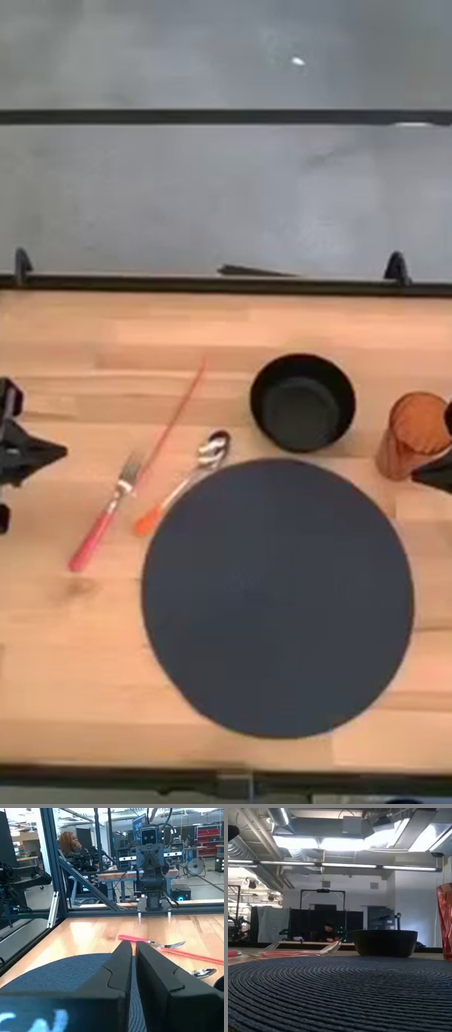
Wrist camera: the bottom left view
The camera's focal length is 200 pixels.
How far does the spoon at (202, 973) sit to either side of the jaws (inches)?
The left/right gap between the gripper fingers and the spoon at (202, 973) measures 6.9in right.
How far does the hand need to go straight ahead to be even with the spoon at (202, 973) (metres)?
Moving straight along its axis, the tool tip reaches the level of the spoon at (202, 973) after 0.264m.
